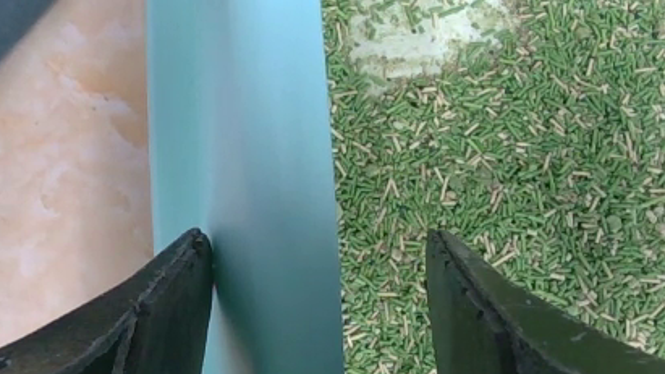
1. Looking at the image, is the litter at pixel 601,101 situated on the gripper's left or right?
Right.
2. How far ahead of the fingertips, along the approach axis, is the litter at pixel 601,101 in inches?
4.4 inches.
